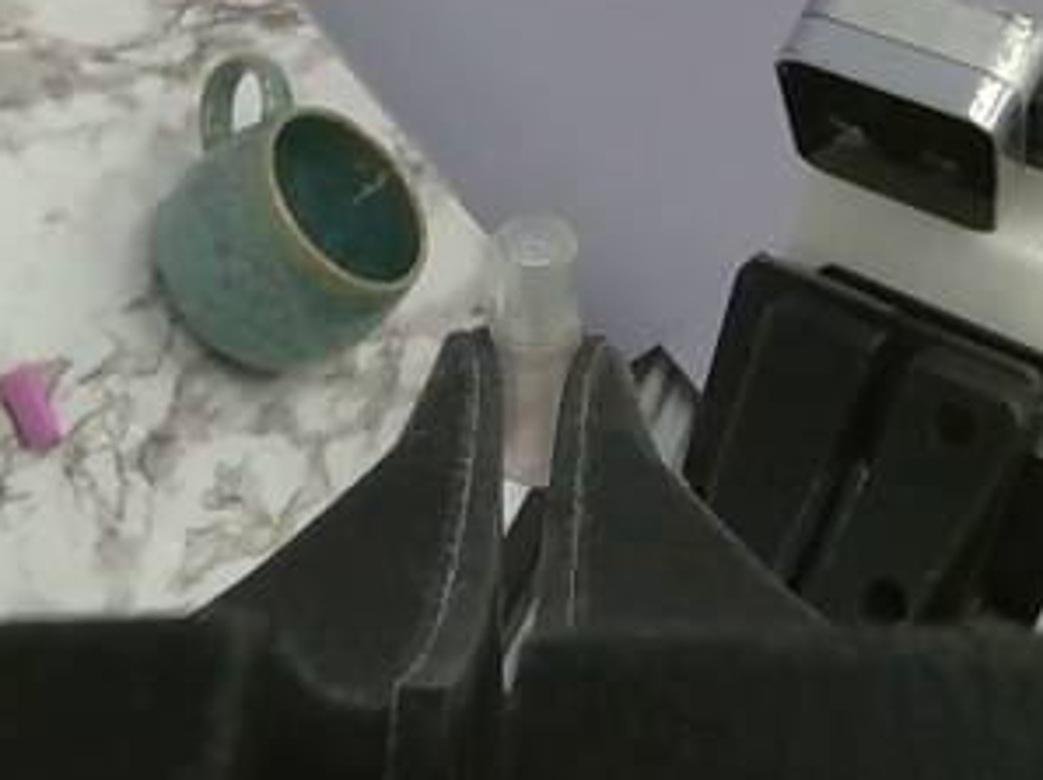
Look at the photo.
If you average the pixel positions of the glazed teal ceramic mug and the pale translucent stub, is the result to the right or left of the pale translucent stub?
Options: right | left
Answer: left
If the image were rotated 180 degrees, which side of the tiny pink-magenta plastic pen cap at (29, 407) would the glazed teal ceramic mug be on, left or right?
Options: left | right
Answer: left
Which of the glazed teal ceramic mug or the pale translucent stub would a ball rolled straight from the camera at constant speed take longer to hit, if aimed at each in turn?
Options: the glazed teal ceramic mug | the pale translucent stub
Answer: the glazed teal ceramic mug
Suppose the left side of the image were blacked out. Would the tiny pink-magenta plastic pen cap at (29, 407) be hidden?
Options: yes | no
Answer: yes
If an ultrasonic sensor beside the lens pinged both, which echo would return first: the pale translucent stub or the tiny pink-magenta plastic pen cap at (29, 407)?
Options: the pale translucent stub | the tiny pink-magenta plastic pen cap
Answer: the pale translucent stub
